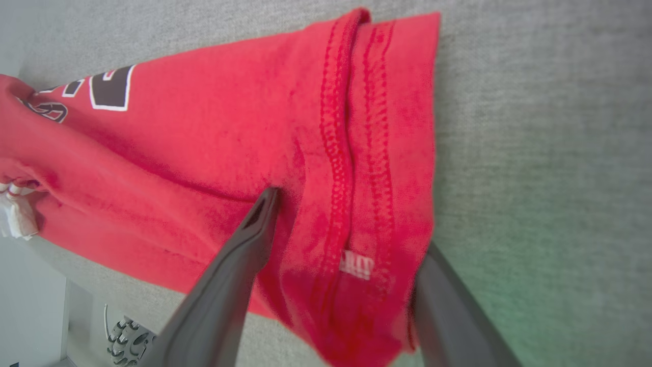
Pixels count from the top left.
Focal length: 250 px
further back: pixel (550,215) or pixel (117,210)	pixel (117,210)
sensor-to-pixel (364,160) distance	0.088 meters
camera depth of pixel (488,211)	0.076 meters
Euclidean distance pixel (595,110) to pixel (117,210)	0.241 meters
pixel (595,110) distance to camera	0.062 meters
